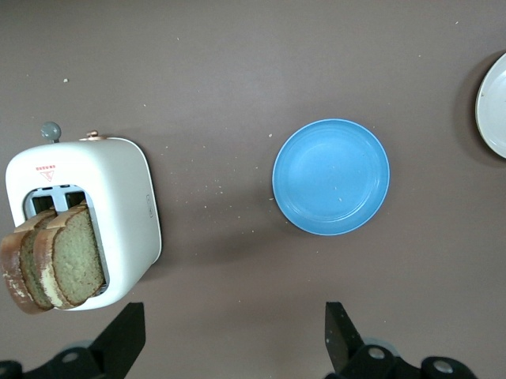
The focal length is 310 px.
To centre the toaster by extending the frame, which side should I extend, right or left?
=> left
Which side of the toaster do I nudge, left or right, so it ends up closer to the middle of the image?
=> left
